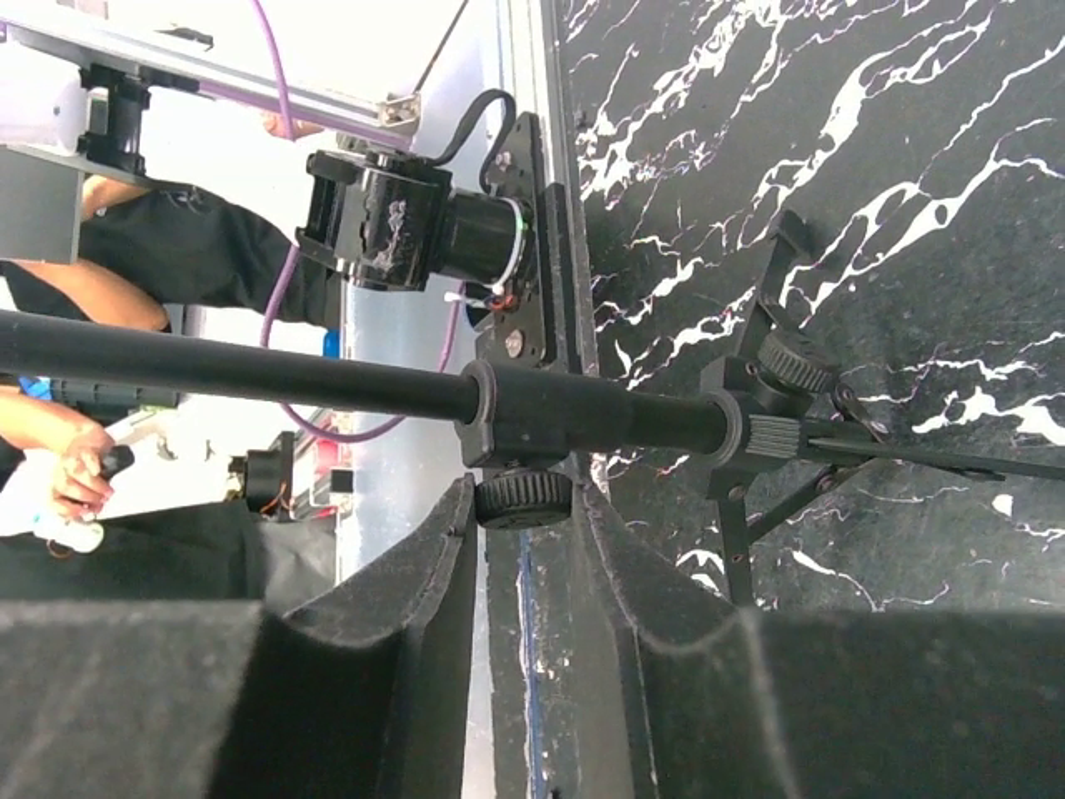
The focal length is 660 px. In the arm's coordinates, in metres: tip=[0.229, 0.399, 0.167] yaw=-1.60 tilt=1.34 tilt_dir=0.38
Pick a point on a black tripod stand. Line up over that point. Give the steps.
Black tripod stand: pixel (300, 375)
Where the gripper would land: (897, 517)
Gap right in the image ≈ 0.008 m (measured in the arm's xy plane; from this camera angle, the point appears left of the landing spot)
Gap up in the image ≈ 0.017 m
Image right, in the arm's axes = (cos(yaw), sin(yaw)) = (cos(-1.60), sin(-1.60)) = (-0.029, -1.000)
Image up, in the arm's axes = (-sin(yaw), cos(yaw)) = (1.000, -0.029)
Move = gap right · image right + gap up · image up = 0.008 · (-0.029, -1.000) + 0.017 · (1.000, -0.029) = (0.017, -0.008) m
Goal = tip + move = (0.229, 0.399) + (0.017, -0.008) = (0.246, 0.391) m
Distance to move = √(0.017² + (-0.008)²) = 0.019 m
Lined up before the move (within 0.02 m)? 0.019 < 0.02, so yes
